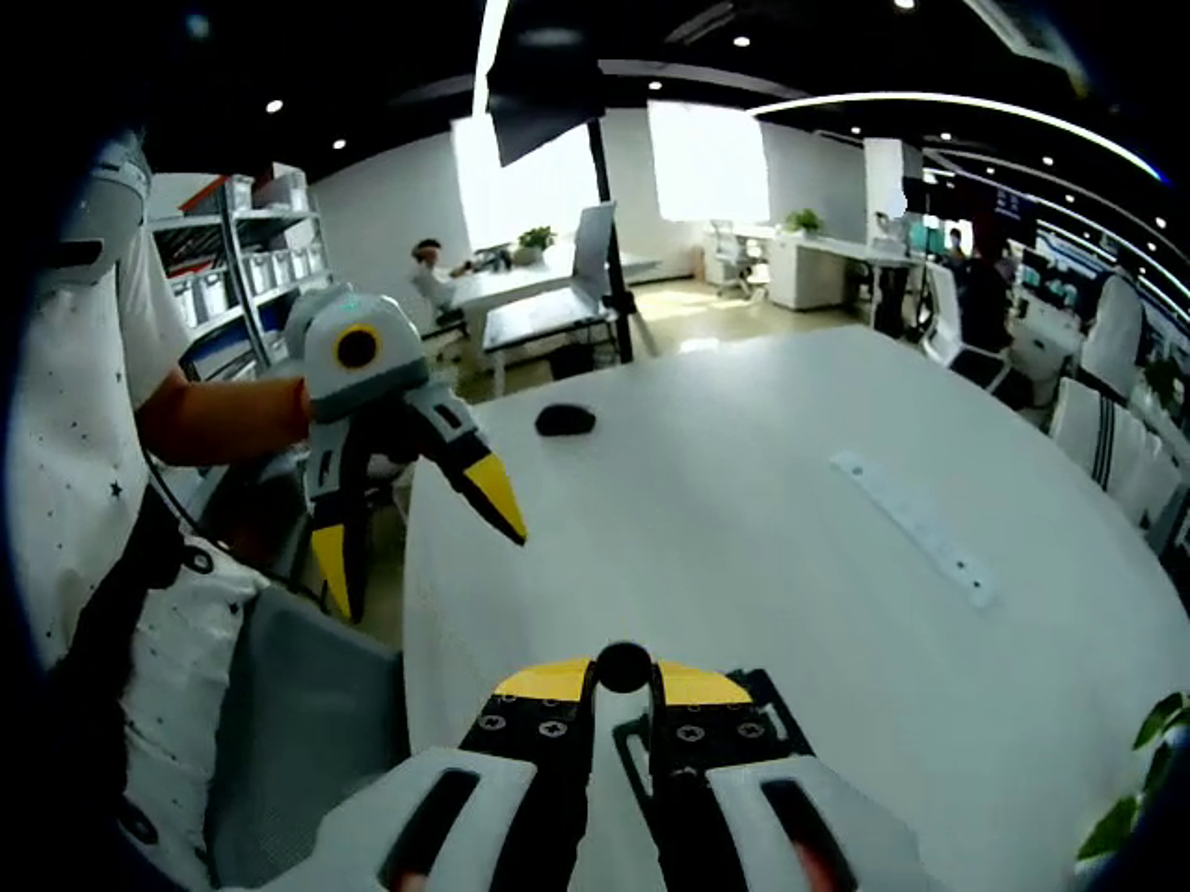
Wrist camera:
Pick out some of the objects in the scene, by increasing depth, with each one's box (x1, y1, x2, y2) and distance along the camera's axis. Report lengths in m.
white power strip: [831, 452, 995, 610]; 0.404 m
black computer mouse: [536, 403, 597, 437]; 0.610 m
white office chair: [483, 203, 617, 398]; 0.838 m
white office desk: [450, 243, 656, 344]; 1.938 m
green leafy plant: [519, 225, 556, 251]; 2.706 m
white office desk: [768, 232, 922, 310]; 3.198 m
green leafy plant: [785, 208, 824, 234]; 3.228 m
white office chair: [710, 221, 770, 297]; 3.811 m

